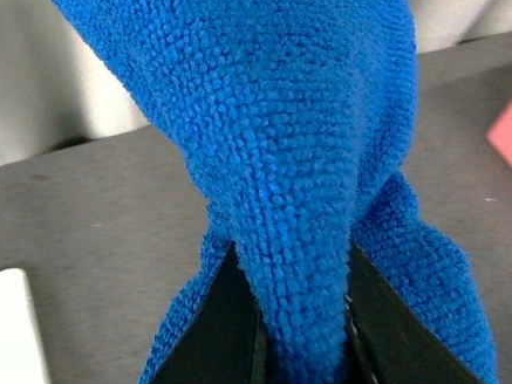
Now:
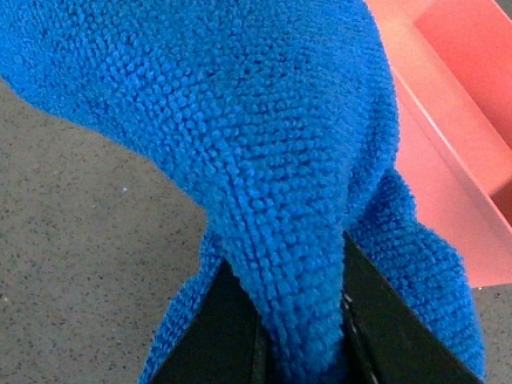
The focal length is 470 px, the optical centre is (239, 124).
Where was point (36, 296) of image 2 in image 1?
hidden
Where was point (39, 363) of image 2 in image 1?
out of view
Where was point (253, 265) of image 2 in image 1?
on the gripper
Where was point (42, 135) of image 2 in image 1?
hidden
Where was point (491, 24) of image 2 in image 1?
out of view
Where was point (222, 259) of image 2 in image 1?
on the gripper
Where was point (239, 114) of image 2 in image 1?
moved
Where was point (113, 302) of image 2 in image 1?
hidden
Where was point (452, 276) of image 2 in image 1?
on the gripper
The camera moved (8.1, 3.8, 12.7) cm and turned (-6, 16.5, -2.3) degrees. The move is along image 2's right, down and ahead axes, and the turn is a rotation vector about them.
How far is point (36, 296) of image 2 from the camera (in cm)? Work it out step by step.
In image 1: hidden, so can't triangulate
Depth by eye ~ 33.2 cm
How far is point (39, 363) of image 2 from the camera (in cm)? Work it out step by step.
In image 1: out of view, so can't triangulate
Depth by eye ~ 31.1 cm
